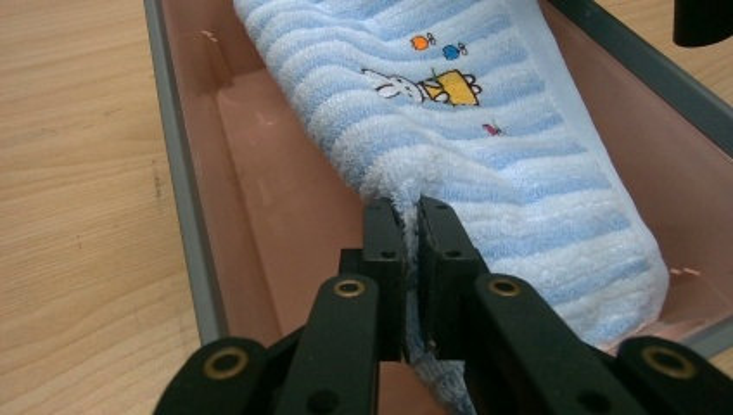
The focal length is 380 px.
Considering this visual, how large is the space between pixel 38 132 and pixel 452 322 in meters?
0.285

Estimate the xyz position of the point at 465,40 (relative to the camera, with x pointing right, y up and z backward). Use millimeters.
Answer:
(51, 84, -188)

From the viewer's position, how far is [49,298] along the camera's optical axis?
0.595 ft

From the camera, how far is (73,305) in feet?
0.591

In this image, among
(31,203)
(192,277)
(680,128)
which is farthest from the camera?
(31,203)

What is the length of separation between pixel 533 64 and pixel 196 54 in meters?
0.190

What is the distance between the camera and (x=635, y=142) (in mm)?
169

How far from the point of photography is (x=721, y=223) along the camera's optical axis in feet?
0.475

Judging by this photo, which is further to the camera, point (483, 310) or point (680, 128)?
point (680, 128)

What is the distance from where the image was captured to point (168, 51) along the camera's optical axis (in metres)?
0.149

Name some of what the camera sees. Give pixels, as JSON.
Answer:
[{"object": "small rabbit motif", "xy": [424, 83]}]

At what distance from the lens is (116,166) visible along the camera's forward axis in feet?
0.736

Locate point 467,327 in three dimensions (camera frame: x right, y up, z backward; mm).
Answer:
(21, -25, -78)

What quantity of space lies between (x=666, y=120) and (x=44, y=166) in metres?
0.326

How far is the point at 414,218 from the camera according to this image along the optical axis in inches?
4.29

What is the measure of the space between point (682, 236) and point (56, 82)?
38.2 cm

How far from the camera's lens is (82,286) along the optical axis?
185mm

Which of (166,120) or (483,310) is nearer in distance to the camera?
(483,310)
